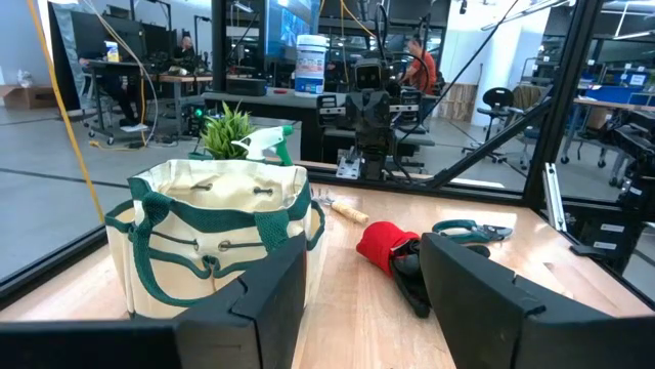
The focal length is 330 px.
Of the spot at pixel (514, 65) and the spot at pixel (505, 280), the camera is farther from the spot at pixel (514, 65).
The spot at pixel (285, 28) is at a depth of 1105 mm.
Seen from the camera, the spot at pixel (336, 318) lies at a depth of 352 mm.
The camera depth at the spot at pixel (40, 152) is 3584 mm.
Along the camera's viewing axis, the spot at pixel (536, 228) is 626 mm out.
The direct distance between the spot at pixel (514, 65) and the spot at pixel (536, 228) works out to 5227 mm.
